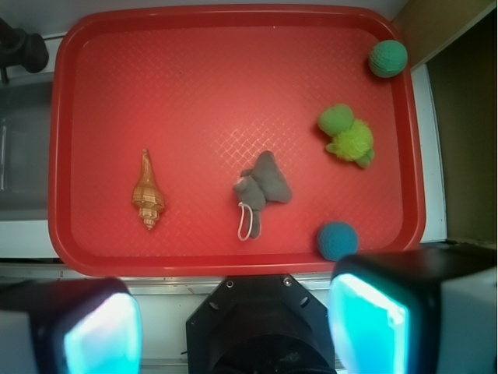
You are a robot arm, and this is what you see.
farther from camera: the red tray or the blue ball at (x=337, y=241)?
=> red tray
What distance separates the green plush from the camera? Give it in centimetres. Roughly is fine. Digits only.
=> 27
Test: the teal ball at (x=387, y=58) width greater than 2 centimeters? (yes/no)
=> Yes.
How far from the camera would you say the grey plush toy is? Give it in centimetres. Roughly is fine. Digits only.
=> 26
What distance separates the grey plush toy at (x=263, y=188) from the teal ball at (x=387, y=58)? Give it in centimetres. Roughly is fine. Digits only.
=> 21
